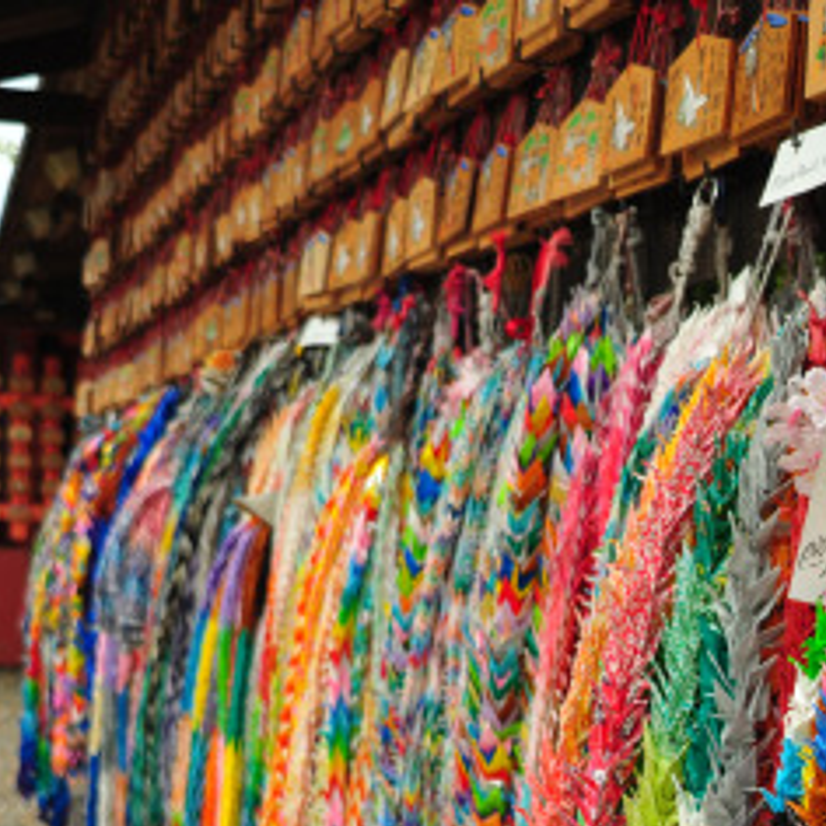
distance camera the wooden ema plaque at [768, 78] Answer: 2.07 m
Tell me the distance from the viewpoint to point [768, 638]. Answer: 1.87 m
I want to know how far point [554, 813] is from the camera. Answer: 2.05 m
What is the depth value of point [694, 708]? Answer: 1.91 m
Along the viewing direction, how far away is point [743, 82]? Answer: 2.13 m
